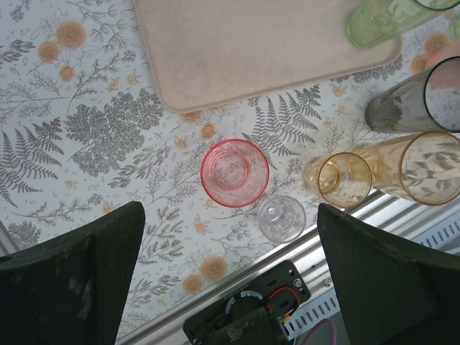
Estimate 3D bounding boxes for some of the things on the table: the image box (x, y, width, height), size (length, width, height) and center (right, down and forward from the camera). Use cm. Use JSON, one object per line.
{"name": "small clear glass", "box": [201, 139, 69, 69], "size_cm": [9.7, 9.3, 7.9], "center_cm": [0.7, 0.4, 39.3]}

